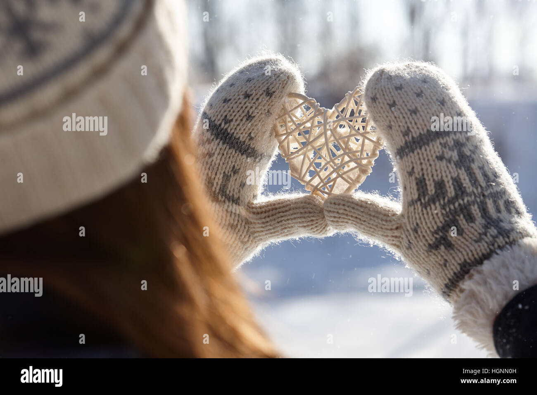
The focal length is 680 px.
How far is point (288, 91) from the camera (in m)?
0.582
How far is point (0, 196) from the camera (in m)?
0.331
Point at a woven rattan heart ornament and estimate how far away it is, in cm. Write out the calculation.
Location: (327, 142)
Opposite edges: (283, 105), (366, 175)
Apparent span = √((366 - 283)² + (175 - 105)²) = 109 px
Actual span ≈ 9.4 cm
Depth = focal length × actual span / apparent span = 680 × 9.4 / 109 = 58.6 cm
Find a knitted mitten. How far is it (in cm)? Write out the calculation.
Location: (252, 157)
Opposite edges: (243, 64), (260, 248)
Apparent span = √((260 - 243)² + (248 - 64)²) = 185 px
Actual span ≈ 15.9 cm
Depth = focal length × actual span / apparent span = 680 × 15.9 / 185 = 58.4 cm
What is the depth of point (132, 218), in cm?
34.5
